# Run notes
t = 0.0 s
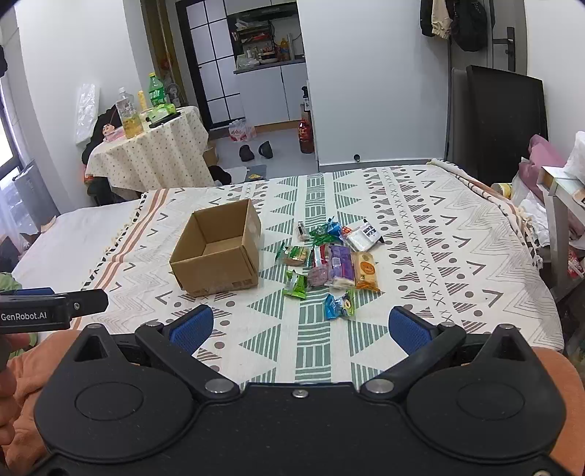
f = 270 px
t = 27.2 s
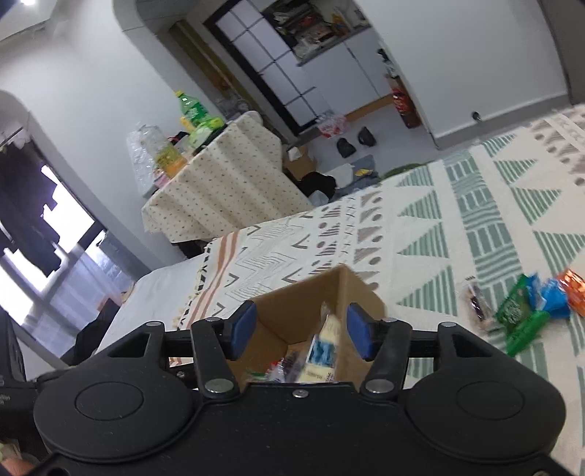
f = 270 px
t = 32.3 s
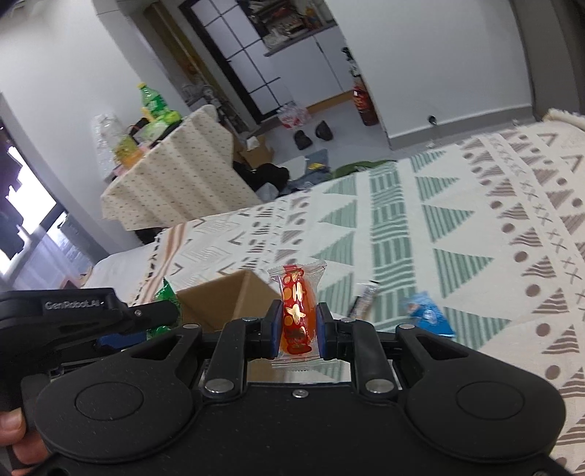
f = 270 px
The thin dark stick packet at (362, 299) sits 312mm from the camera.
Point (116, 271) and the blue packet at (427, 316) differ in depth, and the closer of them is the blue packet at (427, 316).
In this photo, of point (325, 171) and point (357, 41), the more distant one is point (325, 171).
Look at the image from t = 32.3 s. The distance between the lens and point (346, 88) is 2248mm.
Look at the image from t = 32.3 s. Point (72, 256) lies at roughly 1991mm from the camera.
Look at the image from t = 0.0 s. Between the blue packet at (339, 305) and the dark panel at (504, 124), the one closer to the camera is the blue packet.
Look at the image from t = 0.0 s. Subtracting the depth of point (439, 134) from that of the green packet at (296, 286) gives -1114mm.
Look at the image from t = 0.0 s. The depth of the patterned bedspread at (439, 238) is 547mm.
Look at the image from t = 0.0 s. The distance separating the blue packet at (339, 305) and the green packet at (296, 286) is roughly 93mm.
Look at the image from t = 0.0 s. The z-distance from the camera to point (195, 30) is 2438mm.
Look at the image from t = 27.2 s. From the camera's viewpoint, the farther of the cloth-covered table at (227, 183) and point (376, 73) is point (376, 73).
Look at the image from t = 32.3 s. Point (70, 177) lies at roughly 1188mm from the camera.
